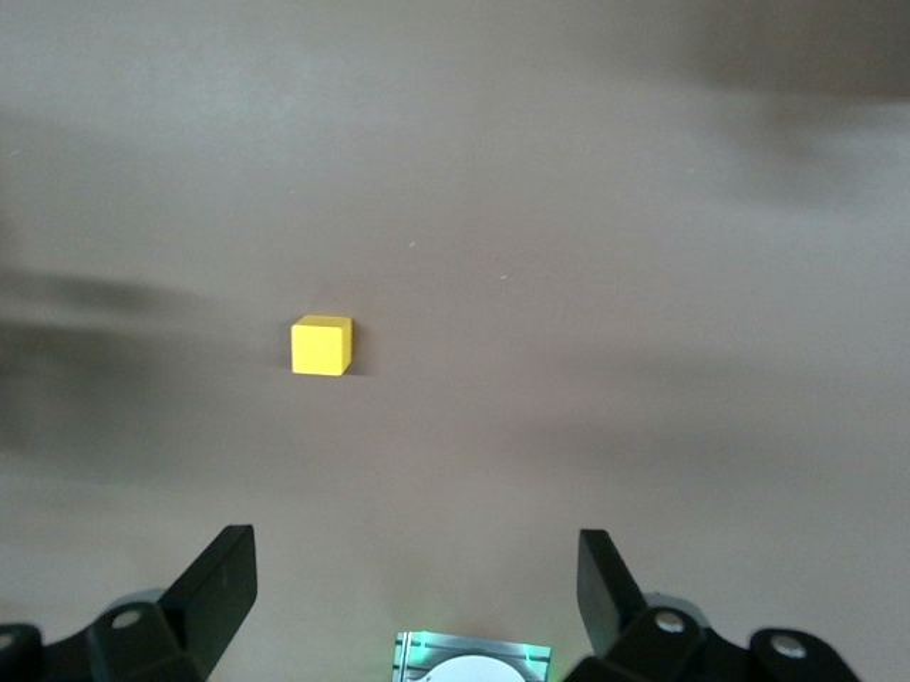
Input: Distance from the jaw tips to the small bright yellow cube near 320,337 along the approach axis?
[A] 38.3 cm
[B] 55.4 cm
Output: A
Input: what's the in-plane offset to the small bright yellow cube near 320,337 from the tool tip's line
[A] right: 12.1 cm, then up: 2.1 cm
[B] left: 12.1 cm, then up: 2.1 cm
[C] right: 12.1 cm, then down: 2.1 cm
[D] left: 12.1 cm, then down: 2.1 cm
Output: B
